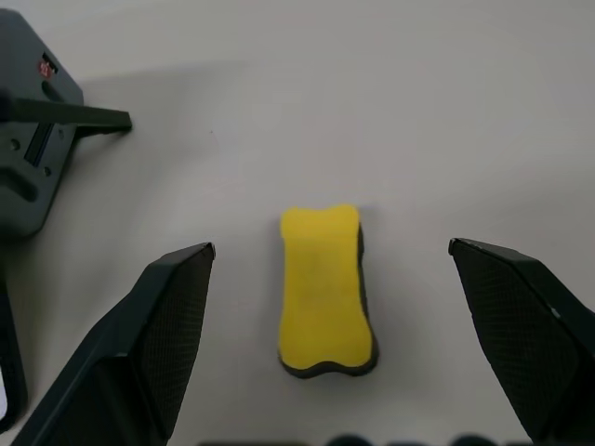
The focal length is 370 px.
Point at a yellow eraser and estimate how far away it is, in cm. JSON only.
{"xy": [325, 330], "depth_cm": 14.0}
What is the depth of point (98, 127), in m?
0.25
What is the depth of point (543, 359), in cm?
6.6
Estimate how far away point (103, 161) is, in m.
0.24
